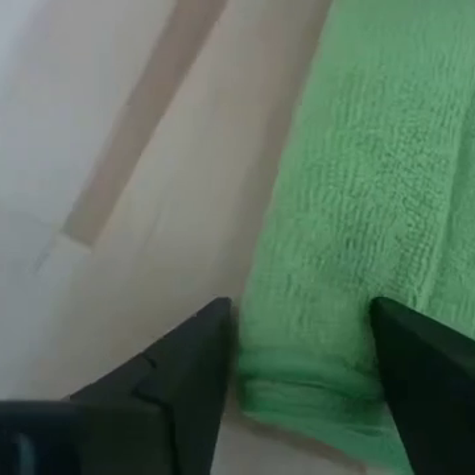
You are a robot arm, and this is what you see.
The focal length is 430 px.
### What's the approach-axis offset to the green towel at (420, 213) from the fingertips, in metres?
0.016 metres

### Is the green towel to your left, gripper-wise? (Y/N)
N

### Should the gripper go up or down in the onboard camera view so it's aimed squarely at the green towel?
up

